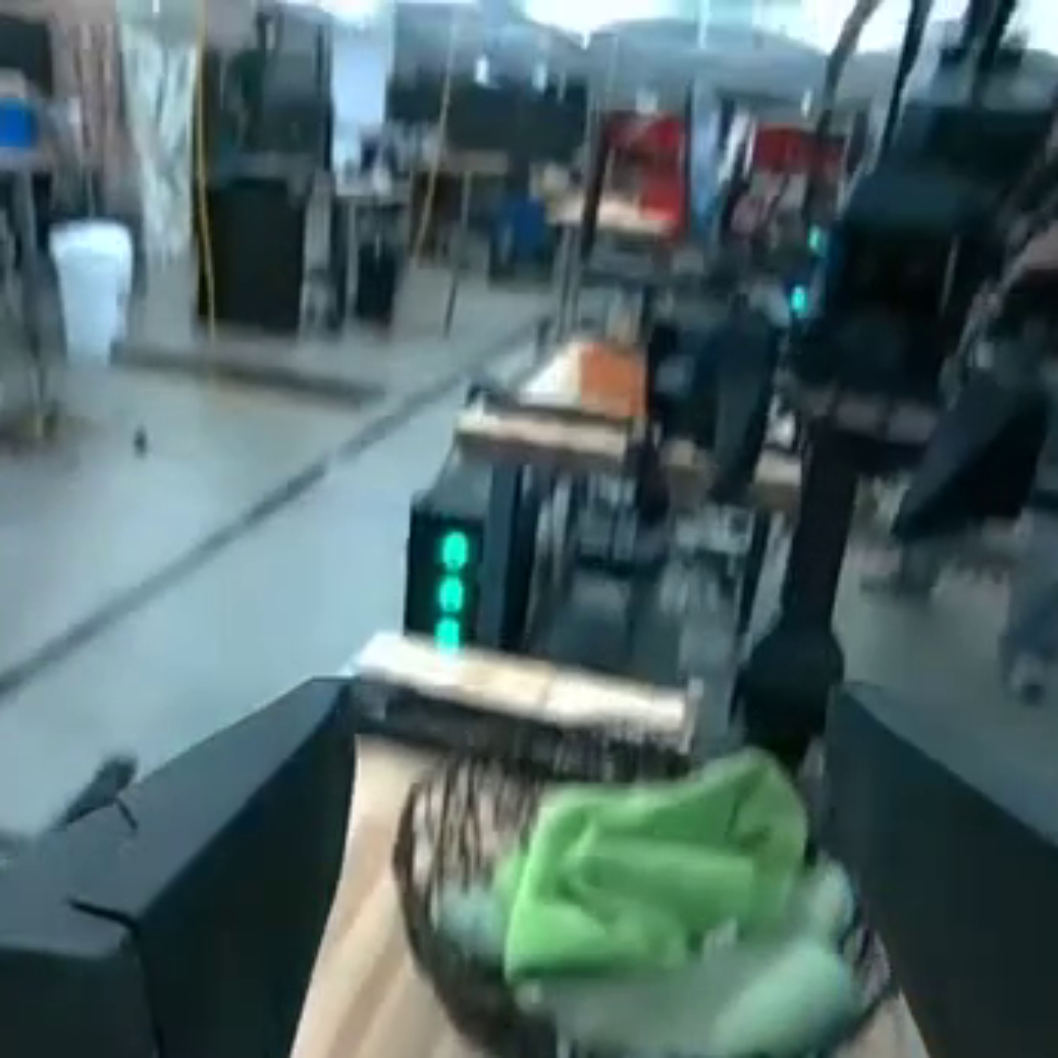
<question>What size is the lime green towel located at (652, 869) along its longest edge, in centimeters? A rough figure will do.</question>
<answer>19cm</answer>
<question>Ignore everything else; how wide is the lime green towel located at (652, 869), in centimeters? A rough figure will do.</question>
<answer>11cm</answer>
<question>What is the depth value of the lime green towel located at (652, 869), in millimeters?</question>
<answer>563mm</answer>
